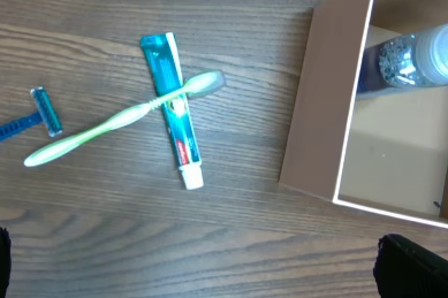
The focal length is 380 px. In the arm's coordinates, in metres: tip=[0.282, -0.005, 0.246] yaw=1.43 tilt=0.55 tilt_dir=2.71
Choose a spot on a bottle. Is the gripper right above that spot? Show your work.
Bottle: at (433, 56)
Where the gripper would land: (146, 171)
Offset right in the picture ≈ 0.188 m
Offset up in the picture ≈ 0.086 m
Picture right, in the arm's axes = (cos(yaw), sin(yaw)) = (cos(1.43), sin(1.43)) = (0.140, 0.990)
Picture up, in the arm's axes = (-sin(yaw), cos(yaw)) = (-0.990, 0.140)
Move = offset right × picture right + offset up × picture up = 0.188 × (0.140, 0.990) + 0.086 × (-0.990, 0.140) = (-0.059, 0.198) m
New position = tip + move = (0.282, -0.005) + (-0.059, 0.198) = (0.223, 0.193) m
Length of the move = √((-0.059)² + 0.198²) = 0.207 m
Lined up (within 0.02 m)? 0.207 ≥ 0.02, so no
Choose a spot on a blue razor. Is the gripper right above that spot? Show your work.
Blue razor: at (45, 115)
Where the gripper would land: (146, 171)
Offset right in the picture ≈ -0.087 m
Offset up in the picture ≈ 0.048 m
Picture right, in the arm's axes = (cos(yaw), sin(yaw)) = (cos(1.43), sin(1.43)) = (0.140, 0.990)
Picture up, in the arm's axes = (-sin(yaw), cos(yaw)) = (-0.990, 0.140)
Move = offset right × picture right + offset up × picture up = -0.087 × (0.140, 0.990) + 0.048 × (-0.990, 0.140) = (-0.060, -0.079) m
New position = tip + move = (0.282, -0.005) + (-0.060, -0.079) = (0.222, -0.084) m
Length of the move = √((-0.060)² + (-0.079)²) = 0.099 m
Lined up (within 0.02 m)? 0.099 ≥ 0.02, so no
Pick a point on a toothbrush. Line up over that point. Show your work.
Toothbrush: at (206, 83)
Where the gripper would land: (146, 171)
Offset right in the picture ≈ 0.052 m
Offset up in the picture ≈ 0.080 m
Picture right, in the arm's axes = (cos(yaw), sin(yaw)) = (cos(1.43), sin(1.43)) = (0.140, 0.990)
Picture up, in the arm's axes = (-sin(yaw), cos(yaw)) = (-0.990, 0.140)
Move = offset right × picture right + offset up × picture up = 0.052 × (0.140, 0.990) + 0.080 × (-0.990, 0.140) = (-0.072, 0.063) m
New position = tip + move = (0.282, -0.005) + (-0.072, 0.063) = (0.210, 0.058) m
Length of the move = √((-0.072)² + 0.063²) = 0.096 m
Already lined up (within 0.02 m)? 0.096 ≥ 0.02, so no
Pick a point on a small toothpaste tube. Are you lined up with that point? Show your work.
Small toothpaste tube: at (157, 44)
Where the gripper would land: (146, 171)
Offset right in the picture ≈ 0.009 m
Offset up in the picture ≈ 0.117 m
Picture right, in the arm's axes = (cos(yaw), sin(yaw)) = (cos(1.43), sin(1.43)) = (0.140, 0.990)
Picture up, in the arm's axes = (-sin(yaw), cos(yaw)) = (-0.990, 0.140)
Move = offset right × picture right + offset up × picture up = 0.009 × (0.140, 0.990) + 0.117 × (-0.990, 0.140) = (-0.115, 0.025) m
New position = tip + move = (0.282, -0.005) + (-0.115, 0.025) = (0.167, 0.020) m
Length of the move = √((-0.115)² + 0.025²) = 0.118 m
Lined up (within 0.02 m)? 0.118 ≥ 0.02, so no
